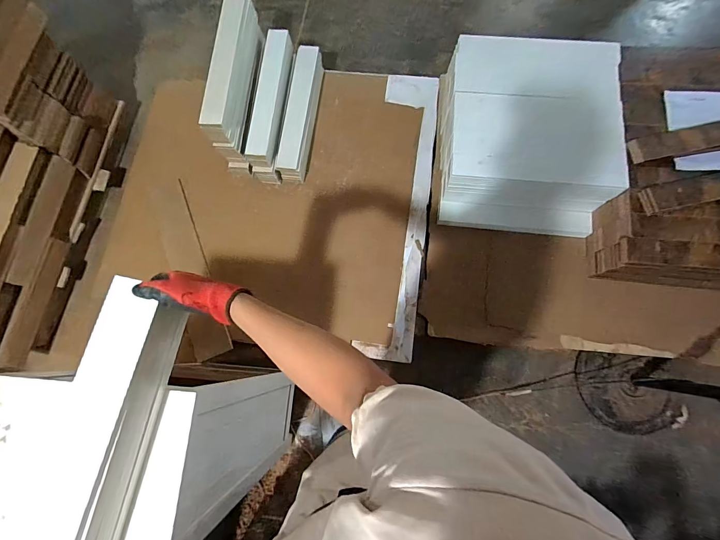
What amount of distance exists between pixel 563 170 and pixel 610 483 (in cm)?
113.6

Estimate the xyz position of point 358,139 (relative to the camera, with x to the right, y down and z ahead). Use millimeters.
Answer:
(-7, -556, 1485)

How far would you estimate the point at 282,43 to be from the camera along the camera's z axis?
1.322 m

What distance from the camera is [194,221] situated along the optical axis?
1.402m

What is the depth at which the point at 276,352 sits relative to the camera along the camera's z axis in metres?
0.445

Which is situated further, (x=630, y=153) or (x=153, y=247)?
(x=153, y=247)

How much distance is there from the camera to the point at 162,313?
0.514 m

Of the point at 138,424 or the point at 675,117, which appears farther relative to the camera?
the point at 675,117

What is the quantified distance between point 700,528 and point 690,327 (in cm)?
69.1

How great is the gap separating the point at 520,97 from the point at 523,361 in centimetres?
98.5

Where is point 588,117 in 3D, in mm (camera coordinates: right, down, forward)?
(746, -497, 1138)

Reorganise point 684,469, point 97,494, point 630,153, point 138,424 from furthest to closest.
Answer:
point 684,469 → point 630,153 → point 138,424 → point 97,494

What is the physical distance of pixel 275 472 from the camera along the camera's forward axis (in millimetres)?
1283

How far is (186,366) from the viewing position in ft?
4.122

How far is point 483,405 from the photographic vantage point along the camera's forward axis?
4.372 ft

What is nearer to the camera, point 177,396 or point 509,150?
point 177,396

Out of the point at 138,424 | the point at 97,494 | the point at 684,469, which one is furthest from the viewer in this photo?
the point at 684,469

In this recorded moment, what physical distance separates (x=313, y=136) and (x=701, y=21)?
207.0 cm

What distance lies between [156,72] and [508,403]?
7.073ft

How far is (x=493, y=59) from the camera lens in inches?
46.40

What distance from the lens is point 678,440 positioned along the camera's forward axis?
1.249 m

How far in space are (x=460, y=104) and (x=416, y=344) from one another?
89.4cm

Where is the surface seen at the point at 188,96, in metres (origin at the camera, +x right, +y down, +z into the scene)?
(-0.679, -0.691, 1.383)
